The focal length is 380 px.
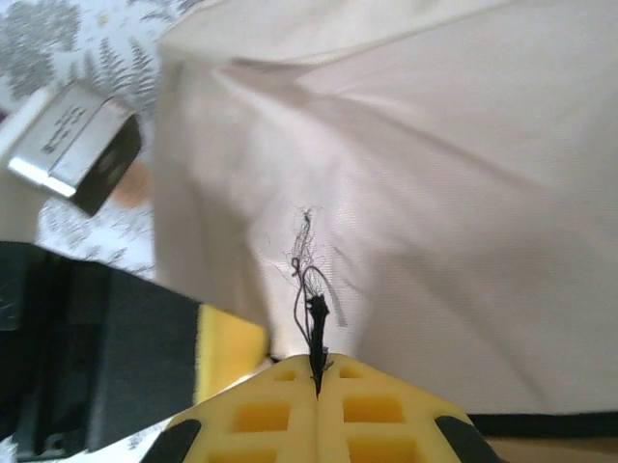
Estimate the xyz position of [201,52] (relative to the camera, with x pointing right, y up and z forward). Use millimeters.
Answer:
(-83, 135, 282)

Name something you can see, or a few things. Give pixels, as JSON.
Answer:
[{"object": "bag cloth", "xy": [435, 193]}]

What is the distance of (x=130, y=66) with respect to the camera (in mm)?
316

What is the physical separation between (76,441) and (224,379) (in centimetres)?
4.9

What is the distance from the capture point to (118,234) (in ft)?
0.97

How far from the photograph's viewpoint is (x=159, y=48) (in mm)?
308

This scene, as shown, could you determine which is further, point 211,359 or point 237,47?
point 237,47

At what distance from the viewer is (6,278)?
0.10 metres

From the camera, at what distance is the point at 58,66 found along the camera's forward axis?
1.126ft

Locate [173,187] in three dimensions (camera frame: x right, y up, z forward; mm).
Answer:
(-105, 33, 286)

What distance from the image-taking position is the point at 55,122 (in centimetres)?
13.5

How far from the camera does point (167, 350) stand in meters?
0.13

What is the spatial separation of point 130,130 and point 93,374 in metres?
0.10

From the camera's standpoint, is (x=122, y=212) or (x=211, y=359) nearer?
(x=211, y=359)

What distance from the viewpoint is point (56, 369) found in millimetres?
122

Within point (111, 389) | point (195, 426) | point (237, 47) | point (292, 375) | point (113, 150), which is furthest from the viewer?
point (237, 47)

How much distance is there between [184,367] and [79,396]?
0.113 ft

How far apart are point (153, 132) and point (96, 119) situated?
16.9 cm
